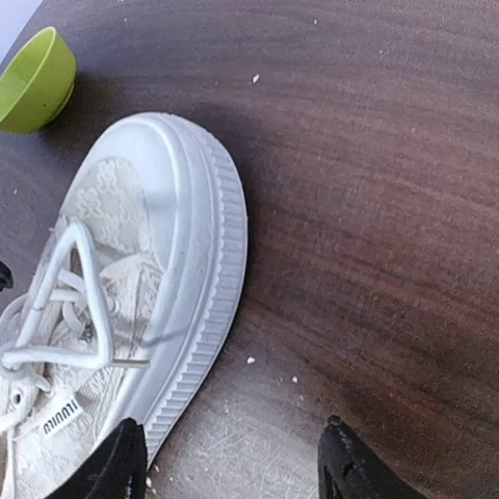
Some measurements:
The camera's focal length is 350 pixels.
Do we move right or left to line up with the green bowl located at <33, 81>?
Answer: left
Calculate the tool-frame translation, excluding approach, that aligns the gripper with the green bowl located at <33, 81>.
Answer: Left 6.2 in, then up 4.6 in
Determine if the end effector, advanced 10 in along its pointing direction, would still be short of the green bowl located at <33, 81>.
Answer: No
